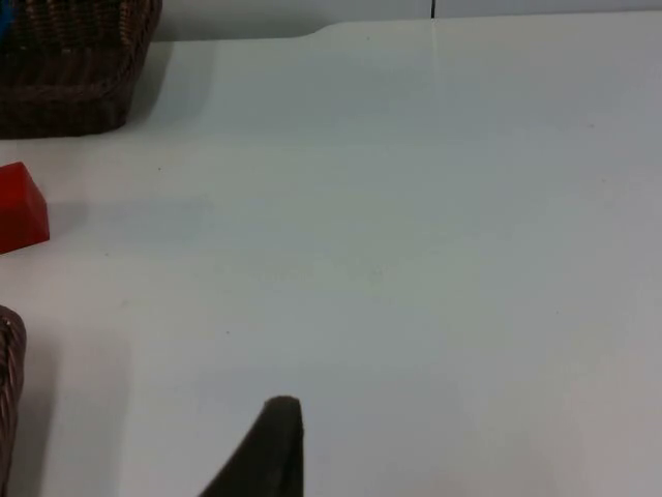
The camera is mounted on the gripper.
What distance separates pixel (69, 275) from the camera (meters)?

0.509 m

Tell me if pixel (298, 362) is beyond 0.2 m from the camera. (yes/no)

yes

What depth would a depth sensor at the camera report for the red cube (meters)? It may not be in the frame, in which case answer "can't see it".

0.501 m

